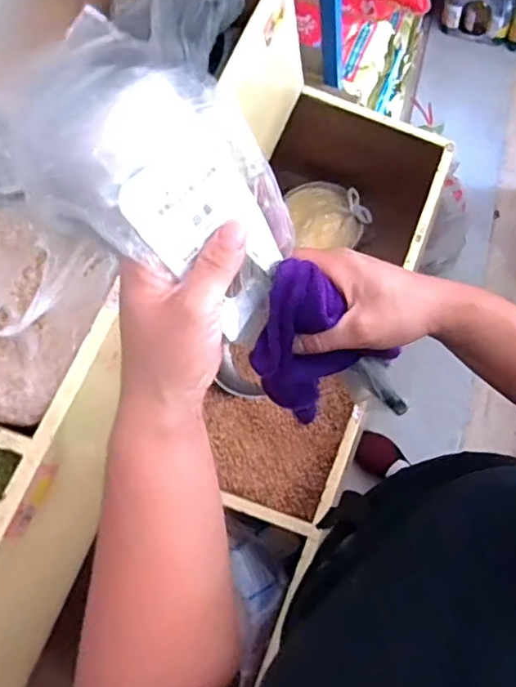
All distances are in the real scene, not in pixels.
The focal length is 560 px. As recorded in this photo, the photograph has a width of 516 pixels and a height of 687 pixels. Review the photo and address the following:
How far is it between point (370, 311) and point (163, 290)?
0.132 meters

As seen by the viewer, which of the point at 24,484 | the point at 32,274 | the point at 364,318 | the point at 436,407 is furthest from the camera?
the point at 436,407

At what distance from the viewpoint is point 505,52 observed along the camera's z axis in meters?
1.601

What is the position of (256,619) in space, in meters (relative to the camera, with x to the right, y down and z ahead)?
(0.006, 0.408, 0.870)

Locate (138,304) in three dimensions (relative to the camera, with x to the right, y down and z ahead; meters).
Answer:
(-0.060, -0.022, 0.314)

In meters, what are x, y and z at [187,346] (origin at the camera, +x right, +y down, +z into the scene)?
(-0.035, 0.001, 0.315)

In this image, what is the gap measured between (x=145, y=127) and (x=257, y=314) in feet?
0.425

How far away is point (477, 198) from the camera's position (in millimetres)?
1406

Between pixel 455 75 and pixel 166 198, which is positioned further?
pixel 455 75

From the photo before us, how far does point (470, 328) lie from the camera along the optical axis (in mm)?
367

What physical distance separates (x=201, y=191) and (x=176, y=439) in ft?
0.455

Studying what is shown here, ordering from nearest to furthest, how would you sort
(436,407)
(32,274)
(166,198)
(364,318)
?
(166,198), (364,318), (32,274), (436,407)

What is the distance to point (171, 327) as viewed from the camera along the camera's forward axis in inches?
12.30

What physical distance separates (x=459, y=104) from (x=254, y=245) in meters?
1.600

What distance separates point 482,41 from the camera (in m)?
1.614

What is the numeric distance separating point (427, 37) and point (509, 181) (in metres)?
0.530

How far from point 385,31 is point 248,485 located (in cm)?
97.9

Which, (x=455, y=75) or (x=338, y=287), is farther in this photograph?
(x=455, y=75)

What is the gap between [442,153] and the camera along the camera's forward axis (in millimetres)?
939

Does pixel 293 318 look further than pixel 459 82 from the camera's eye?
No

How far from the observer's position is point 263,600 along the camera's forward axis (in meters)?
0.884

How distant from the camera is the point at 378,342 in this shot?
1.193 ft

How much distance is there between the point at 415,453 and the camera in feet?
4.767
